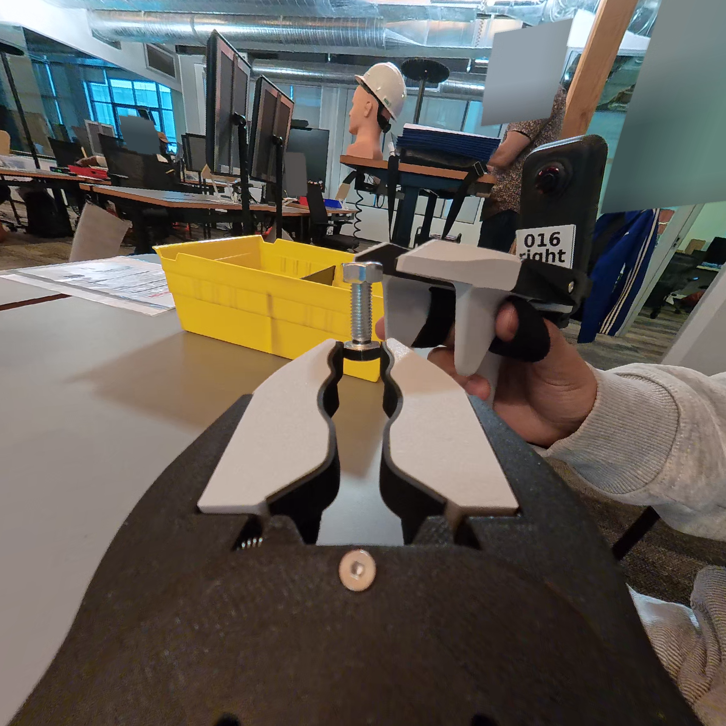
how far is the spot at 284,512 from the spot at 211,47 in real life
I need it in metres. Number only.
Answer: 1.154
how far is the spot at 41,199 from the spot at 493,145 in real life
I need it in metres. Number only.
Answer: 4.635
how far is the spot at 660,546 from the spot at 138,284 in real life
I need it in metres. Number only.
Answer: 1.682
